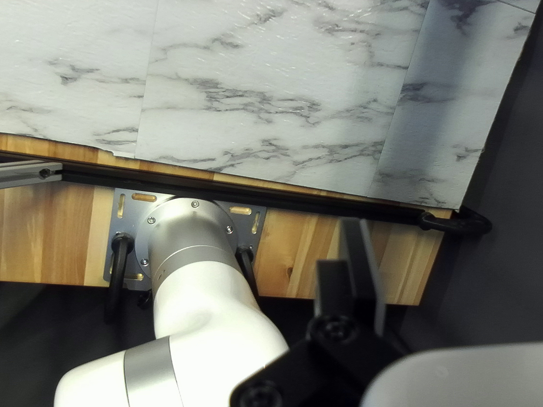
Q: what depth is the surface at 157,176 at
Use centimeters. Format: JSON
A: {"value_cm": 60.1}
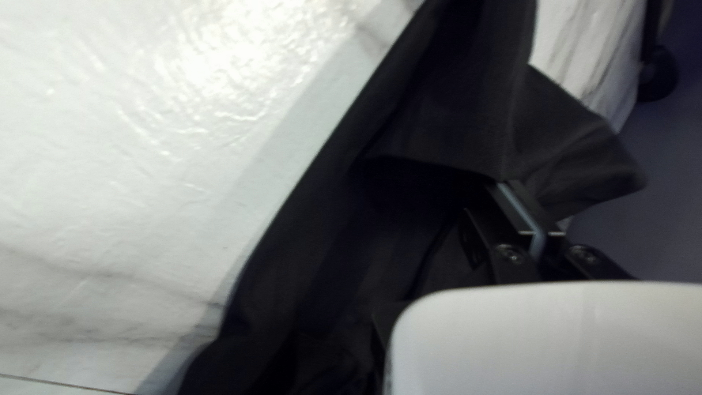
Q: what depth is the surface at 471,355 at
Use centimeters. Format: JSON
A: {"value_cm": 6.7}
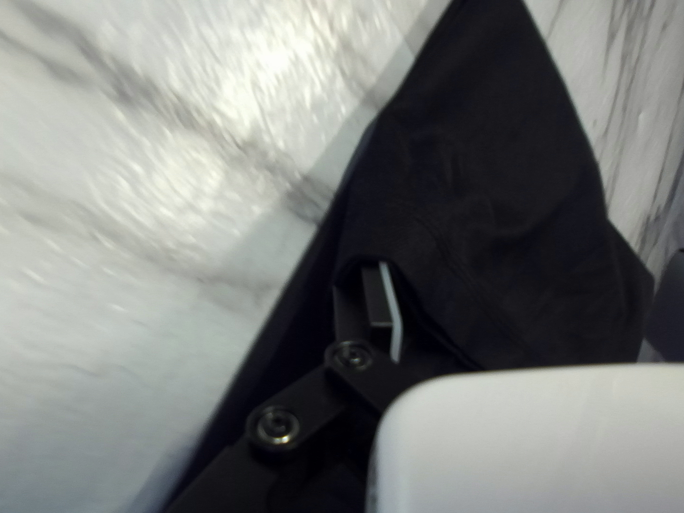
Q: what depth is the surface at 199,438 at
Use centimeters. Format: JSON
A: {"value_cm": 14.7}
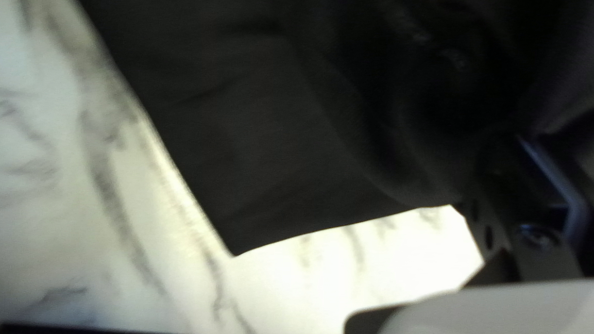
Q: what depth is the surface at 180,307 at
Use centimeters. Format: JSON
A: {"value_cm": 39.7}
